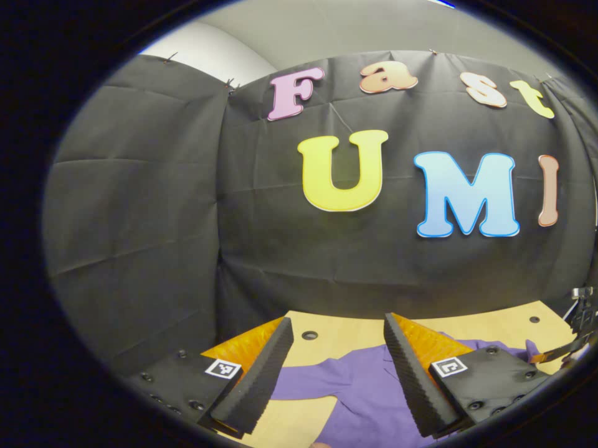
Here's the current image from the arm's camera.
Q: I need the depth offset of the spot at (206, 305) relative to the spot at (337, 91), please. Roughly is fine.
A: Roughly 16 cm.
Q: For this image, determine the depth of the spot at (335, 282). Roughly is fine.
A: Roughly 70 cm.
Q: What distance separates the spot at (280, 290) from the camera? Roughly is fine.
A: Roughly 83 cm.
